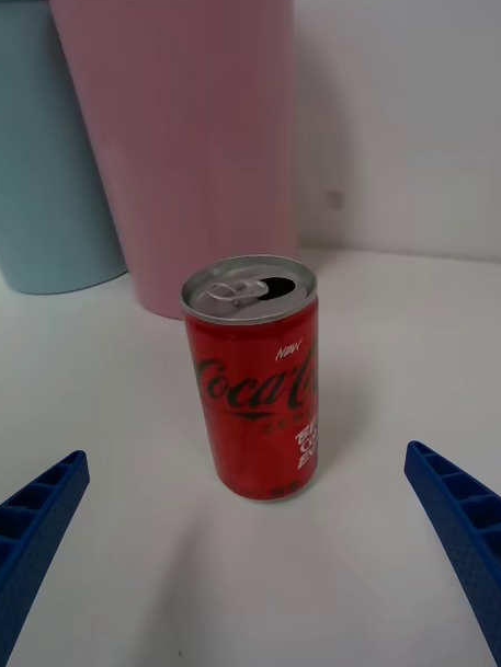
The scene depth at the small red aluminum can at (254, 378) is 15 cm.
The spot at (136, 370) is at a depth of 29 cm.
The pink bin at (177, 125) and the spot at (230, 636) differ in depth, and the closer of them is the spot at (230, 636).
The camera's distance to the spot at (3, 233) is greater than its distance to the spot at (456, 516) by 27 cm.
